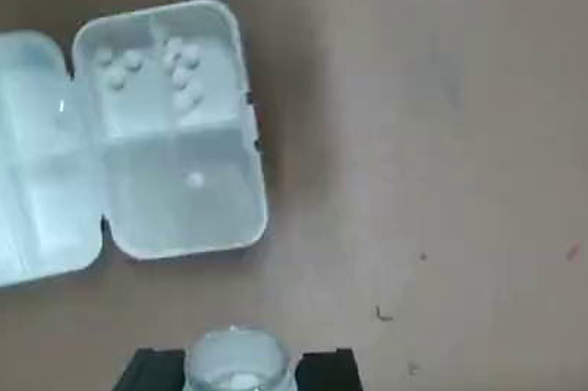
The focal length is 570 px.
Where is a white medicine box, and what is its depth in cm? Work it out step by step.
Pixel: (22, 153)
Edge pixels: (40, 33), (76, 268)
Apparent span = √((76 - 40)² + (268 - 33)²) = 238 px
Physical span ≈ 10.7 cm
Depth = focal length · physical span / apparent span = 570 · 10.7 / 238 = 25.6 cm
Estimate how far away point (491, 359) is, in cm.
30.2
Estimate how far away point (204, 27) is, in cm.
24.4
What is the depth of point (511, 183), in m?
0.28
